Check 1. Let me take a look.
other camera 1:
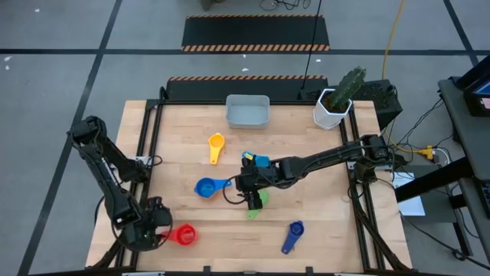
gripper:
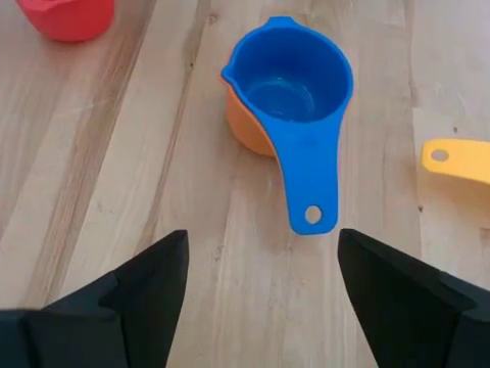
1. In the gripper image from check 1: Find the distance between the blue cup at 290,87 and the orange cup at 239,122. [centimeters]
6.3 cm
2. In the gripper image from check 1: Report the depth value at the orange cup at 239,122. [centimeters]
21.8 cm
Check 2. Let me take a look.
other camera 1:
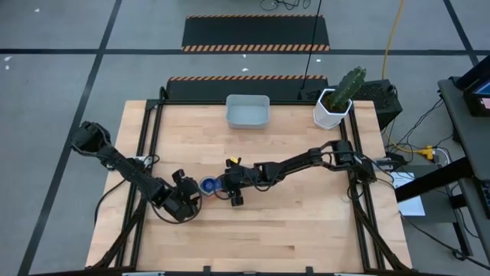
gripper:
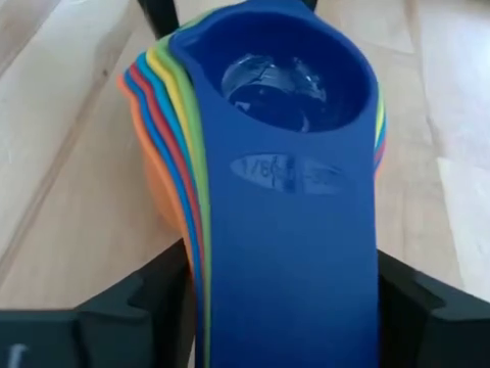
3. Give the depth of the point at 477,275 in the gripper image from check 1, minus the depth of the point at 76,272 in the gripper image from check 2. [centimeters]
11.6 cm
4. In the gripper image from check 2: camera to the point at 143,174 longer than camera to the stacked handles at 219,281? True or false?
true
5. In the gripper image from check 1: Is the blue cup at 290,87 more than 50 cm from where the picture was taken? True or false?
false
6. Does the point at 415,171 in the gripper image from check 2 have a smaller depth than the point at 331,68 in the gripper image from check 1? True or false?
true
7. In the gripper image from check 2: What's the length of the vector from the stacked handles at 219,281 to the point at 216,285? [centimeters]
0.1 cm
